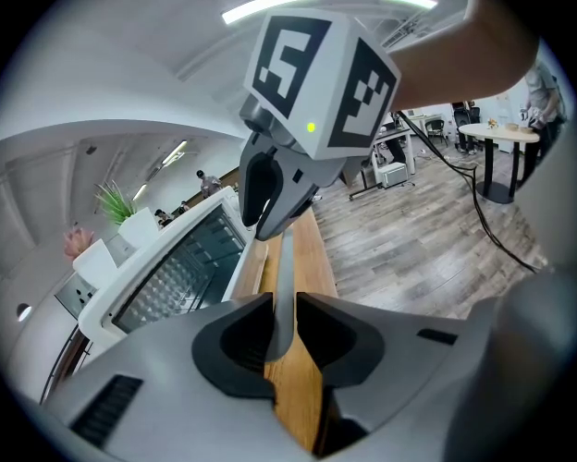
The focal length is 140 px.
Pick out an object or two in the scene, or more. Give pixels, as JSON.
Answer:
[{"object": "door handle", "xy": [283, 261]}]

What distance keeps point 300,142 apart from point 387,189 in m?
2.38

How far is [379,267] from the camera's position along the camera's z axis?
1.02 meters

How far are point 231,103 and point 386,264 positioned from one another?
5399mm

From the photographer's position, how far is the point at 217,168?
14.701 feet

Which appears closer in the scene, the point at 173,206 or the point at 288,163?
the point at 288,163

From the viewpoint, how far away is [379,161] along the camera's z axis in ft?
8.44

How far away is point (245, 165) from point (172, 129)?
2.37m

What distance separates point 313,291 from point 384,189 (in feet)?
7.34

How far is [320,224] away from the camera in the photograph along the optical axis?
1.91 m

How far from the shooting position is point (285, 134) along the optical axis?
3.31 inches

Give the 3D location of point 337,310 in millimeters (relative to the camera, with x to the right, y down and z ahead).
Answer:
(28, 44, 70)

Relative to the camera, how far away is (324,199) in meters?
2.54

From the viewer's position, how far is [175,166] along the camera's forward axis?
3944 millimetres

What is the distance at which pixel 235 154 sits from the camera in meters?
4.42

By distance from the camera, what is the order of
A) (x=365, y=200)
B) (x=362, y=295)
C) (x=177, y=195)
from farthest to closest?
(x=177, y=195)
(x=365, y=200)
(x=362, y=295)

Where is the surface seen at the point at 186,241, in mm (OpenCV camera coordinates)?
(-336, 37, 395)

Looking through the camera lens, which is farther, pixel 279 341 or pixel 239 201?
pixel 239 201
